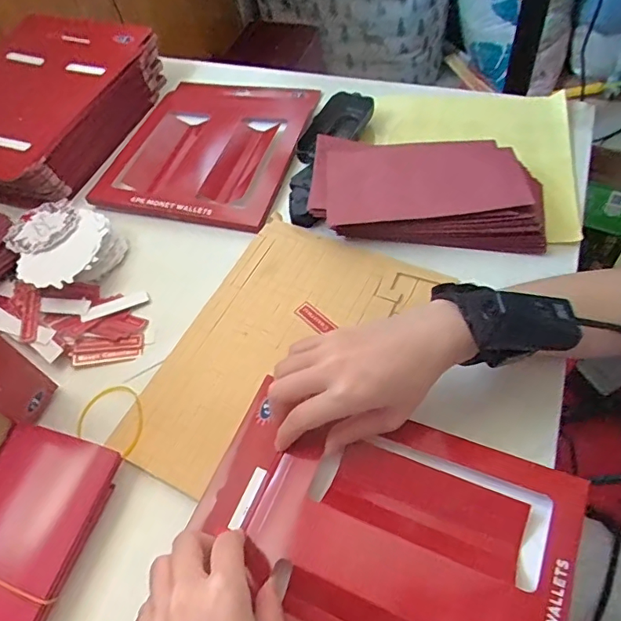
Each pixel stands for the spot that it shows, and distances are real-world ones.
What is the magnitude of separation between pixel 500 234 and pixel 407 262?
0.278 ft

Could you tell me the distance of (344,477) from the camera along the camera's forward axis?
1.178ft

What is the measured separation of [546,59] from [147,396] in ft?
4.324

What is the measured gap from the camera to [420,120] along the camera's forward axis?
0.593 m

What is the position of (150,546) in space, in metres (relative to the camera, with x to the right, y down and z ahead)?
(-0.109, 0.161, 0.349)

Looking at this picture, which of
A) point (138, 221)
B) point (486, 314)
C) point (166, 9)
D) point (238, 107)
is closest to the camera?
point (486, 314)

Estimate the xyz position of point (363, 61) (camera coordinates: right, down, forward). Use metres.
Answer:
(0.136, -0.639, 1.312)

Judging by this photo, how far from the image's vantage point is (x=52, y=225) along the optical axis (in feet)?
1.610

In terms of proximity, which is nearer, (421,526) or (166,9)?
(421,526)

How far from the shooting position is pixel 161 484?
374 millimetres

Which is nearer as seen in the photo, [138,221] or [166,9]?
[138,221]

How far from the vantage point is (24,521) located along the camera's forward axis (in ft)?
1.142

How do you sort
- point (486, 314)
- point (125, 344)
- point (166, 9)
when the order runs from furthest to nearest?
point (166, 9), point (125, 344), point (486, 314)

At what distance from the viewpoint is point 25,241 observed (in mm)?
483

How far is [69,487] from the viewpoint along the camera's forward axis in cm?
35.9

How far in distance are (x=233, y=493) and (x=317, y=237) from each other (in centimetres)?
24.8

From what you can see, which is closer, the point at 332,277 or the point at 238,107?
the point at 332,277

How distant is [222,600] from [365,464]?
138 millimetres

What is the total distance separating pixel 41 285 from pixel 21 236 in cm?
7.2

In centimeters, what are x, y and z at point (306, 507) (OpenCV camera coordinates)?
(-0.2, 12.9, 33.5)

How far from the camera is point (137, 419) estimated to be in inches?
15.90

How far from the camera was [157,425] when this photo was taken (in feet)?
1.314

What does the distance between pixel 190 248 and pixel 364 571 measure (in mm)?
336
